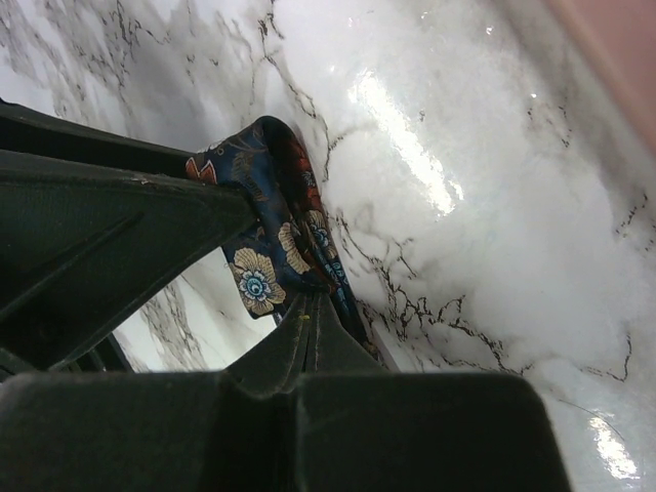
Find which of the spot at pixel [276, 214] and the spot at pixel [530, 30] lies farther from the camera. the spot at pixel [276, 214]
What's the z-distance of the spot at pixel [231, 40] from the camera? around 5.8 inches
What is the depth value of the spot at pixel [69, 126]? around 5.3 inches
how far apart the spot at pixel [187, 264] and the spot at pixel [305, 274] around 1.5 inches
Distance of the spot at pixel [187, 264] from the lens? around 5.2 inches
